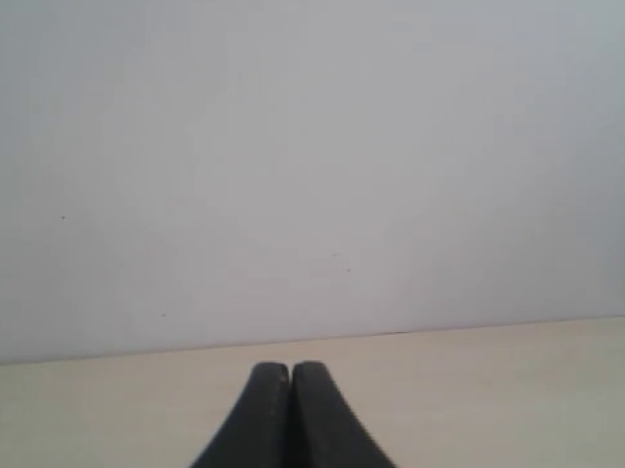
* **viewer distance to the table at pixel [546, 413]:** 56 centimeters.
* **viewer distance to the surface at [361, 407]:** 58 centimeters.
* **viewer distance to the surface at [143, 35]:** 61 centimeters.
